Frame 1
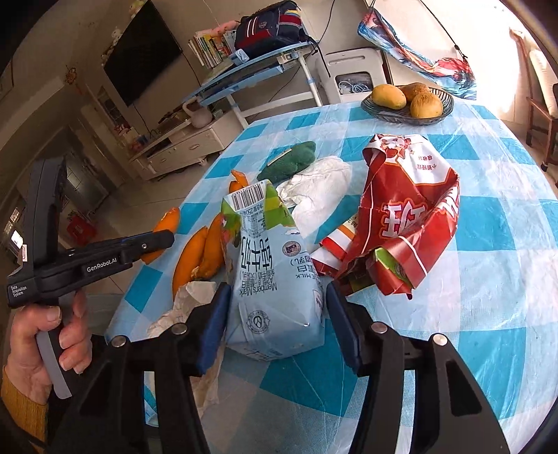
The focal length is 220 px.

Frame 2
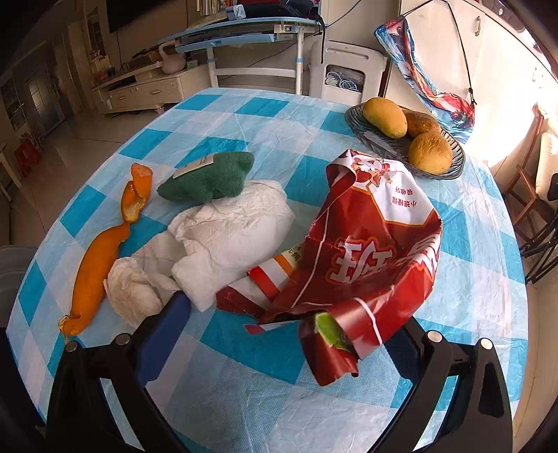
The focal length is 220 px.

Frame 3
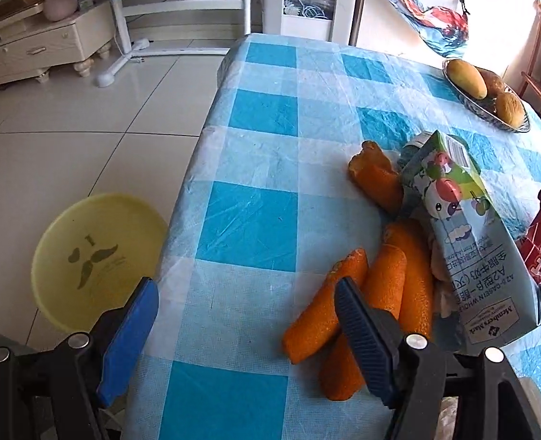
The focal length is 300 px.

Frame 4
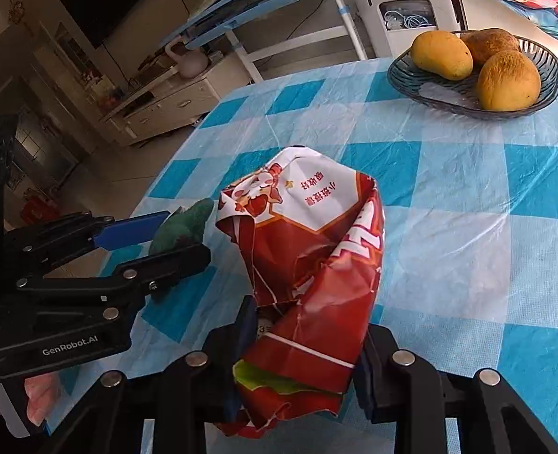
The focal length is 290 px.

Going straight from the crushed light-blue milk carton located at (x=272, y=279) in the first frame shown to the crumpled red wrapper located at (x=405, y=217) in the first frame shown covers 8.8 cm.
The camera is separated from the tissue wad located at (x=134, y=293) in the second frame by 9.7 cm.
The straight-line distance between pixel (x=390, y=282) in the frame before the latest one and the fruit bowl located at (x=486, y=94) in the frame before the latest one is 35.9 cm.
